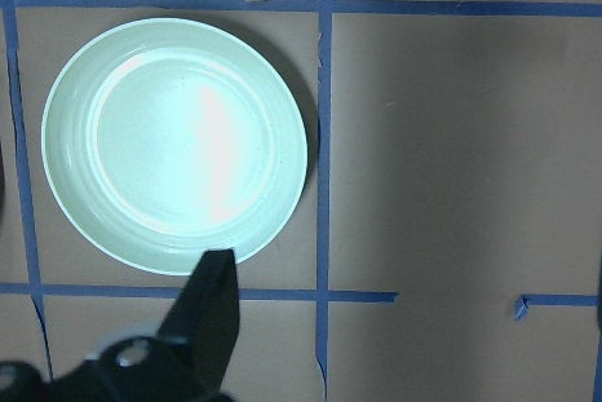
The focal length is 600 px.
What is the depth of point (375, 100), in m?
0.464
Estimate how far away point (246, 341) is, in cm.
50.9
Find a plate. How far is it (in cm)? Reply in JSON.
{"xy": [175, 150], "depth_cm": 47.0}
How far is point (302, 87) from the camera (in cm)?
46.2
